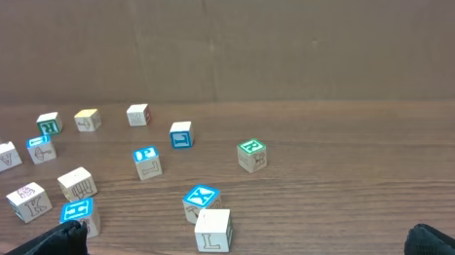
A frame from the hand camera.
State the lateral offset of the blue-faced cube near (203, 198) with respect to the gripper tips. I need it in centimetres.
Left 5.7 centimetres.
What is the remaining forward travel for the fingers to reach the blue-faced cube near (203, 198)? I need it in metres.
0.199 metres.
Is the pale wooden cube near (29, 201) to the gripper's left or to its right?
Left.
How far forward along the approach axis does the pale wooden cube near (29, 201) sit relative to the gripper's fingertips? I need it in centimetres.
21.4 centimetres.
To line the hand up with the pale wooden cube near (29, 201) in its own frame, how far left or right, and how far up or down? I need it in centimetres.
Left 25.9 centimetres / down 15.9 centimetres.
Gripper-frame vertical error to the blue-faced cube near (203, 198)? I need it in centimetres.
Down 14.0 centimetres.
